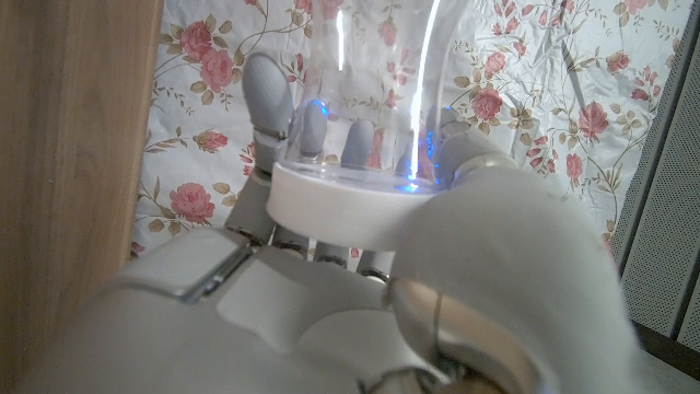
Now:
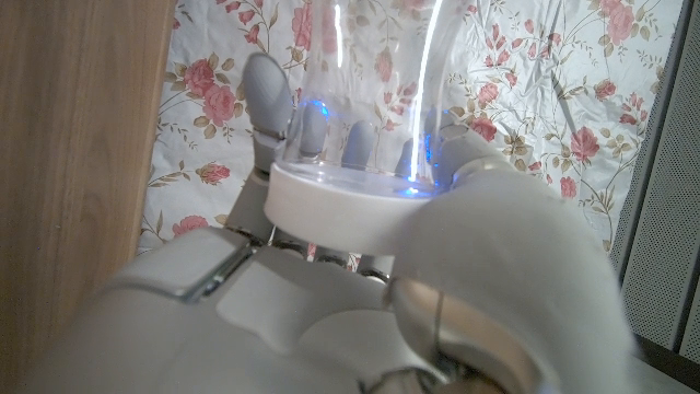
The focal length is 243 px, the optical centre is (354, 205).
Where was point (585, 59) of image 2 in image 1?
[599, 29]
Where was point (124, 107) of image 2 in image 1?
[117, 64]
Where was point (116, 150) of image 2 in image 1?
[110, 108]
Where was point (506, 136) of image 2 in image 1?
[513, 108]
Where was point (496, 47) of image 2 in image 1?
[505, 14]
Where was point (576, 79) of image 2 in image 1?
[589, 50]
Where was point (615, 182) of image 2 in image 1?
[623, 160]
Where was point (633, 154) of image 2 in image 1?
[644, 132]
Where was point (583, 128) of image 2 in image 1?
[593, 103]
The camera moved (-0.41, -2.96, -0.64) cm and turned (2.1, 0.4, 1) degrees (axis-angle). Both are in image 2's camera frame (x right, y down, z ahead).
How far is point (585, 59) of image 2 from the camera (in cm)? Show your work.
In image 1: (599, 29)
Lens distortion: small, but non-square pixels can throw off triangulation
Depth ≈ 44.9 cm
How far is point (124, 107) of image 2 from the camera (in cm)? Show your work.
In image 1: (117, 64)
Lens distortion: small, but non-square pixels can throw off triangulation
Depth ≈ 30.8 cm
